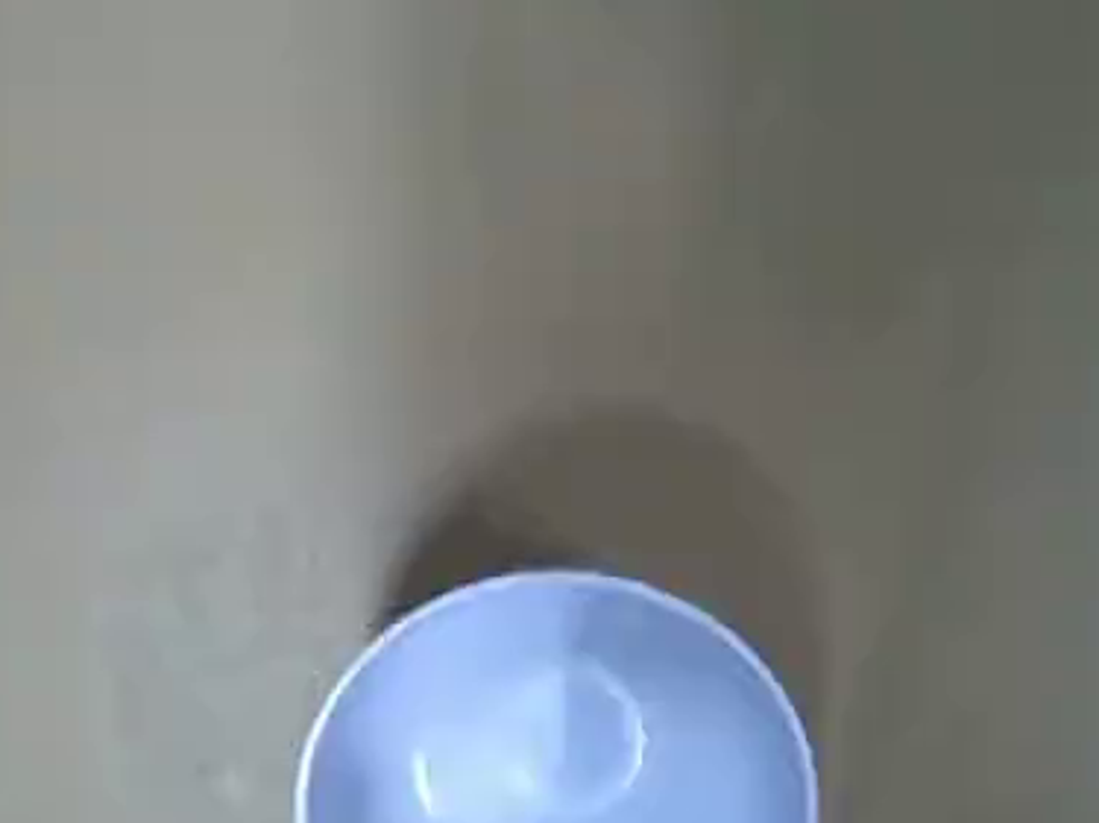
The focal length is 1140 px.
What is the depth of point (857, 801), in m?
0.352
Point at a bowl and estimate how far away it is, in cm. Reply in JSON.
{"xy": [561, 774], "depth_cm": 33.9}
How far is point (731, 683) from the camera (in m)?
0.304
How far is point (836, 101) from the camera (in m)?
0.302
